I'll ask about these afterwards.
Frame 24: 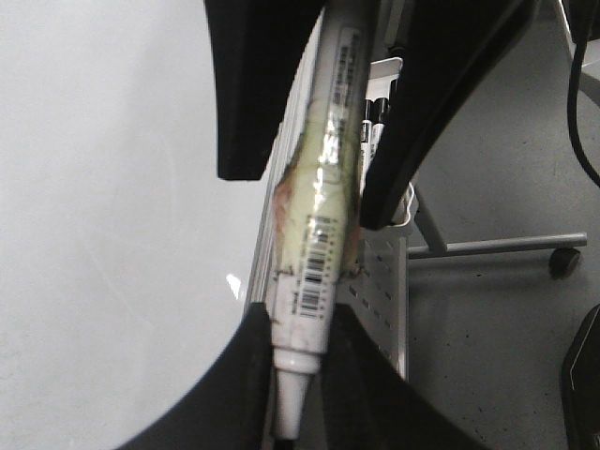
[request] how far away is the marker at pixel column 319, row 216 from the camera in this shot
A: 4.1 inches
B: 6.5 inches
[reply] A: 4.1 inches
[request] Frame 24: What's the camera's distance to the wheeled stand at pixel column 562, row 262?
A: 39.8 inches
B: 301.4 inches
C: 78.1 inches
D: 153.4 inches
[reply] A: 39.8 inches
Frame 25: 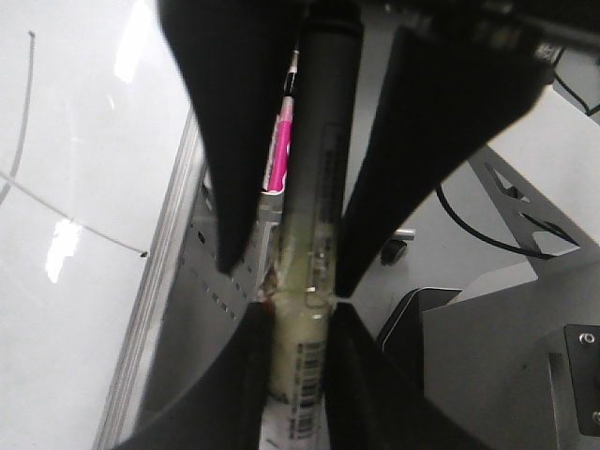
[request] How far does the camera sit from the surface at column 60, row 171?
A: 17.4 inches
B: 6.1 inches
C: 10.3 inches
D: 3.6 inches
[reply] C: 10.3 inches
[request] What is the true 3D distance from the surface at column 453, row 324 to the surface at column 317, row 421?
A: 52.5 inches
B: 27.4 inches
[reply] B: 27.4 inches
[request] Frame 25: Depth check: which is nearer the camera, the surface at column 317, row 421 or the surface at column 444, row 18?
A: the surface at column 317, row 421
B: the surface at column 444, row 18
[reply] B: the surface at column 444, row 18
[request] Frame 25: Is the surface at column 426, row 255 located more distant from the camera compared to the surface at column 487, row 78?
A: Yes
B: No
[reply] A: Yes
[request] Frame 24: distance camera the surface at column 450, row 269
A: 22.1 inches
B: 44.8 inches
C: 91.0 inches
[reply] B: 44.8 inches
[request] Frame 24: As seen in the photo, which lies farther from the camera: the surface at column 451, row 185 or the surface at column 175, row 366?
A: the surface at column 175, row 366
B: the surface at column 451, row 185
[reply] B: the surface at column 451, row 185
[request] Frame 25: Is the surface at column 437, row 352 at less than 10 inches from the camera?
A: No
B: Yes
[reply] A: No
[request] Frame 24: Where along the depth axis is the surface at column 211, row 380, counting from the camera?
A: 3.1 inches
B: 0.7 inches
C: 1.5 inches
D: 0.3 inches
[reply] A: 3.1 inches
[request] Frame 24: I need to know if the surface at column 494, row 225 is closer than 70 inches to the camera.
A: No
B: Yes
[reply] B: Yes
